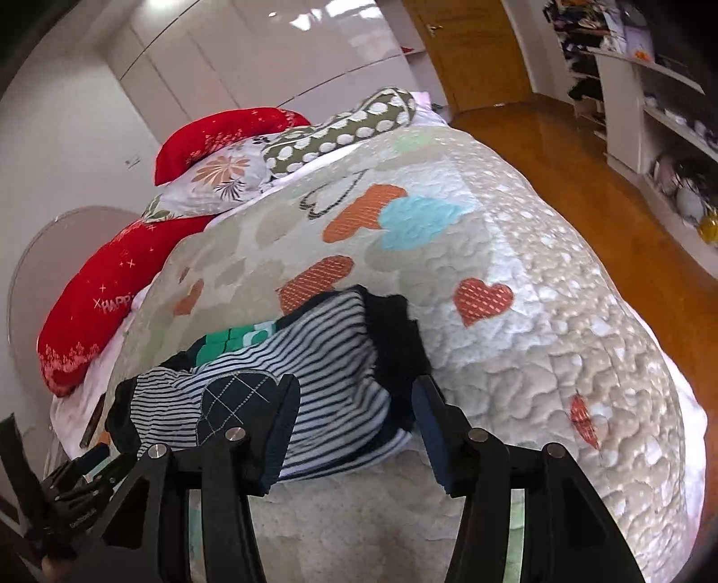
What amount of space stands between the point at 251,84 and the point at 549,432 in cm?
241.2

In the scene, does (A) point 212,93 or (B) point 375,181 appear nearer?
(B) point 375,181

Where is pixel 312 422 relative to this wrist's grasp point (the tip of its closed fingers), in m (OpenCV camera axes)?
(-0.027, 0.034, 0.029)

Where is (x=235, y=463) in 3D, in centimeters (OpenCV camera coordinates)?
(-3.5, 4.5, 6.6)

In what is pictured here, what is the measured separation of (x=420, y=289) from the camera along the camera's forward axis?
0.723ft

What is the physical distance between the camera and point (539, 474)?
2.15 inches

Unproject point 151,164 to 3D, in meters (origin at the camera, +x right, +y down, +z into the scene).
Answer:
(-1.763, -1.248, 1.663)

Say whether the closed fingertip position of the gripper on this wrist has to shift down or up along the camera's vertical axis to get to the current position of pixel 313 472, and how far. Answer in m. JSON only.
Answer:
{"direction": "down", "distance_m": 0.065}

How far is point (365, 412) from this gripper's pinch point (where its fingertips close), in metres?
0.026

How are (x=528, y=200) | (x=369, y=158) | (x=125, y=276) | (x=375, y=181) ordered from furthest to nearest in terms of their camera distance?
(x=125, y=276) → (x=369, y=158) → (x=375, y=181) → (x=528, y=200)

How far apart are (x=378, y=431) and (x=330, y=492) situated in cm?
5.6

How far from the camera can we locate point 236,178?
0.684 meters

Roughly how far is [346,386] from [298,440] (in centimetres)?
4.8

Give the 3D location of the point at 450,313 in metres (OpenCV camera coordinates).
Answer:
(0.070, 0.004, 0.194)

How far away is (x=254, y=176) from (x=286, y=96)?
1.519 m

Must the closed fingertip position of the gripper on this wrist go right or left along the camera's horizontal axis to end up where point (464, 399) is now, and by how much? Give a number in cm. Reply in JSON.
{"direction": "right", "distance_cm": 6.5}

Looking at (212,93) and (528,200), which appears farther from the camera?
(212,93)

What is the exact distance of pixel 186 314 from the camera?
412 mm

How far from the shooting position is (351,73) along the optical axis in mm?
1459

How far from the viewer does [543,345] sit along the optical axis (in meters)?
0.146

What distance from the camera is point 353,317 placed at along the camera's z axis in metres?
0.164

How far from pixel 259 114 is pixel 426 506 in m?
1.110

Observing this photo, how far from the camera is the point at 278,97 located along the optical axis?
158.9 cm

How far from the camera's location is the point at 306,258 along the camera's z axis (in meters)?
0.329

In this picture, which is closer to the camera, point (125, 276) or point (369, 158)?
point (369, 158)

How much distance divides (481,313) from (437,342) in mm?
39

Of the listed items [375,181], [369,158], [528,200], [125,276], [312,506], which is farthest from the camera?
[125,276]
